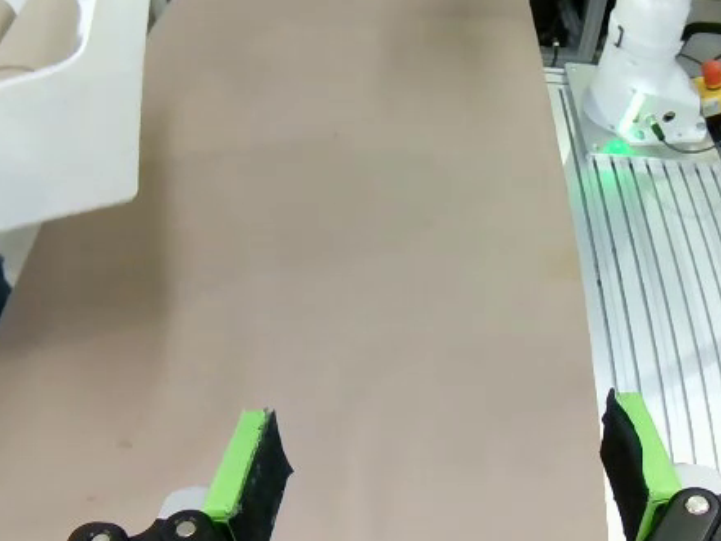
How far into the scene is the surface at column 613, row 187, counting from the camera? A rough figure will do.
=> The surface at column 613, row 187 sits about 82 centimetres away.
How far is the bare brown table at pixel column 349, row 245 from where the picture was taken? A rough figure will do.
=> 60 centimetres.
Estimate the extra distance from the camera to the surface at column 484, row 12 compared with the surface at column 157, row 538. A rough figure will do.
=> My estimate is 76 centimetres.
Of the two, the surface at column 476, row 337 and the surface at column 556, row 95, which one is farther back?
=> The surface at column 556, row 95 is deeper.
What is the true 3D distance from the surface at column 680, row 260 to the bare brown table at pixel column 349, row 245? A rough figure will do.
=> I get 48 centimetres.
please estimate depth for the surface at column 386, row 133
A rough figure will do.
=> The camera is 69 centimetres from the surface at column 386, row 133.
From this vantage point, how far off is the surface at column 680, row 260? A rough figure will do.
=> 74 centimetres or so.
